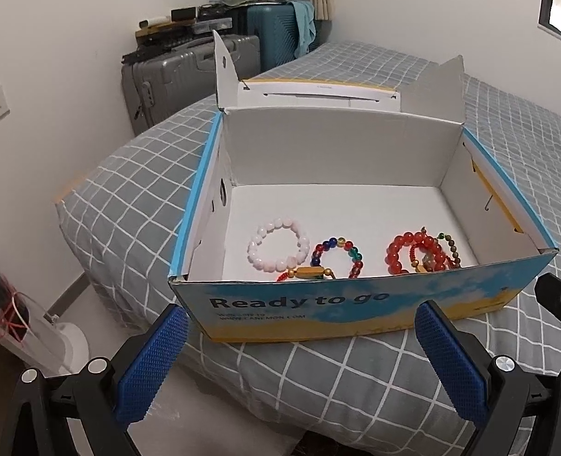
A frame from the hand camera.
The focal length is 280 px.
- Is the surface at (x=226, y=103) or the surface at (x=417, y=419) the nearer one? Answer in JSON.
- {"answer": "surface at (x=417, y=419)"}
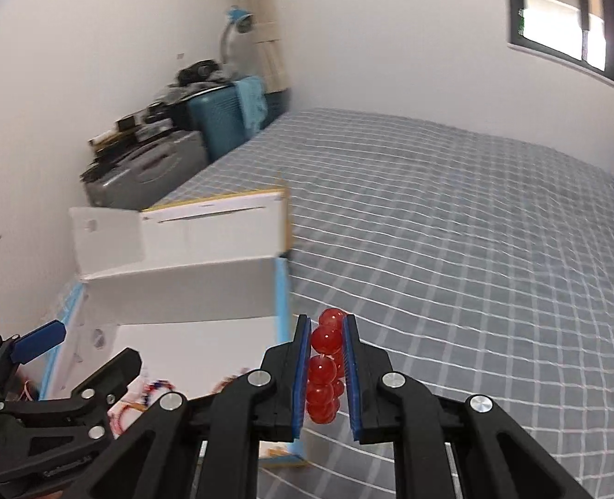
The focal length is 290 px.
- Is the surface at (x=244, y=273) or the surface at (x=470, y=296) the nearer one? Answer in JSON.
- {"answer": "surface at (x=244, y=273)"}
